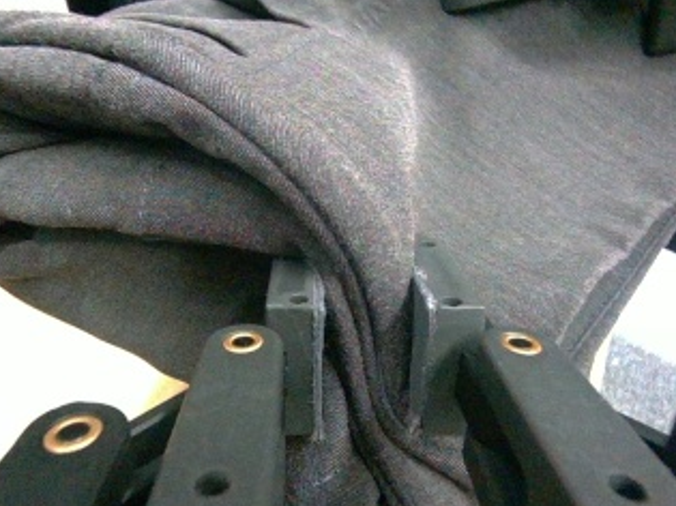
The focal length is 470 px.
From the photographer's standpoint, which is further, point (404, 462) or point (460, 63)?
point (460, 63)

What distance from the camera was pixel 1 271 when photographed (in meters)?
0.111

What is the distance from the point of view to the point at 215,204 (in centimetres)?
9.0

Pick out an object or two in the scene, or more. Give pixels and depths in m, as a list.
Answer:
- cloth (372, 191): 0.088 m

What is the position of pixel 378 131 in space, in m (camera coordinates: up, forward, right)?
(0.026, 0.101, 0.009)

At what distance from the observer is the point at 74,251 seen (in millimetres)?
113

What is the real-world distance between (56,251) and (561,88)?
0.549 feet

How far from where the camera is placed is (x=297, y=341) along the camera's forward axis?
78 mm

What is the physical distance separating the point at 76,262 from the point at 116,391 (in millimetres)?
132

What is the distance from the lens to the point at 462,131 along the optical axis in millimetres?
150

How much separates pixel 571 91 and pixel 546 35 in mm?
22

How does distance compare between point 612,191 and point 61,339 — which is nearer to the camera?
point 612,191

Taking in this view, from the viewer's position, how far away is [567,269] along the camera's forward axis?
0.394 feet

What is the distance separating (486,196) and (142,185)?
93 millimetres

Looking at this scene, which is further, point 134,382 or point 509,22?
point 134,382

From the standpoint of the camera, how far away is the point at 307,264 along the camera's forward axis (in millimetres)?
90

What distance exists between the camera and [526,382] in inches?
2.61

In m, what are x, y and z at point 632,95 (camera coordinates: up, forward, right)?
(0.054, 0.164, 0.100)
